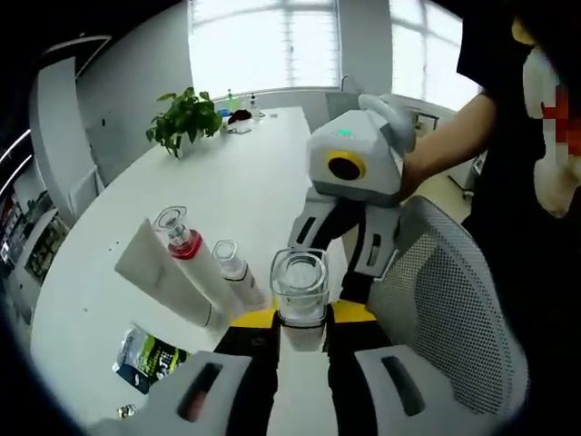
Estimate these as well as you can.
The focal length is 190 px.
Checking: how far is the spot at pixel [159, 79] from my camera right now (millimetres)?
Somewhere near 1493 millimetres.
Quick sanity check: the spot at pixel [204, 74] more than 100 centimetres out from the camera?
yep
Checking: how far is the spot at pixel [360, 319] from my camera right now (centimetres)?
It's 8.0 centimetres away.
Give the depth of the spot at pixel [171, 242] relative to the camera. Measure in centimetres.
17.8 centimetres.
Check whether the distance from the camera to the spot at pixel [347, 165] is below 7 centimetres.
nope
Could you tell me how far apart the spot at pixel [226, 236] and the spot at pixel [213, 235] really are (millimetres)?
Roughly 31 millimetres.
